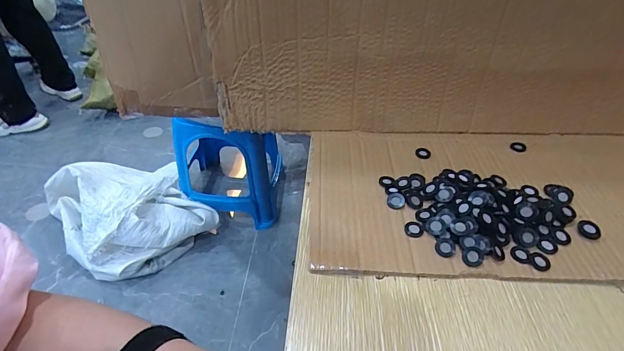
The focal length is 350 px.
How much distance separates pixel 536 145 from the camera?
0.475 metres

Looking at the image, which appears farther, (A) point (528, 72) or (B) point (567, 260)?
(A) point (528, 72)

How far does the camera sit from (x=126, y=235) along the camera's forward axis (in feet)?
3.523

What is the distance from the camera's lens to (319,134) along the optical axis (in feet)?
1.600

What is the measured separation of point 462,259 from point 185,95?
404 mm

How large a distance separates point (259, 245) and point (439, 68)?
3.134ft

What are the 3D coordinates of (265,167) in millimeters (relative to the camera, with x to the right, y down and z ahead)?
(-163, -28, 1221)

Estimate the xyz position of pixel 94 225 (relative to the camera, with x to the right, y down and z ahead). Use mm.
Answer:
(-664, 153, 1072)

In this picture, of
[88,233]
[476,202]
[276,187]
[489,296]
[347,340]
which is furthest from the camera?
[276,187]

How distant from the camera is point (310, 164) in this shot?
1.432 feet

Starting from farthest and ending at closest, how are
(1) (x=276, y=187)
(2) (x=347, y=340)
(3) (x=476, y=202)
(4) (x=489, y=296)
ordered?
(1) (x=276, y=187) > (3) (x=476, y=202) > (4) (x=489, y=296) > (2) (x=347, y=340)

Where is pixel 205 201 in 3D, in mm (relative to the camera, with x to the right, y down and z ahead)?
(-372, 93, 1226)

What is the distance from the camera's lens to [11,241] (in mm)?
274

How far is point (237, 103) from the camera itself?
47.9cm

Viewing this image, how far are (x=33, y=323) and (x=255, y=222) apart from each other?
1.017 m

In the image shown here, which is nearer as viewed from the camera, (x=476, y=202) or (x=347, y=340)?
(x=347, y=340)

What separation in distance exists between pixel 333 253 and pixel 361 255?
0.026m

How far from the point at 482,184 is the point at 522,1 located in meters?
0.215

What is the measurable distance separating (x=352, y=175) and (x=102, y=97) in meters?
1.770

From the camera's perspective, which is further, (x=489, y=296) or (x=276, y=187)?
(x=276, y=187)

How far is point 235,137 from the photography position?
113.1 cm

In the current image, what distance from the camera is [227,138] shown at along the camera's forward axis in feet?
3.696

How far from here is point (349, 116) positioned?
0.489 m
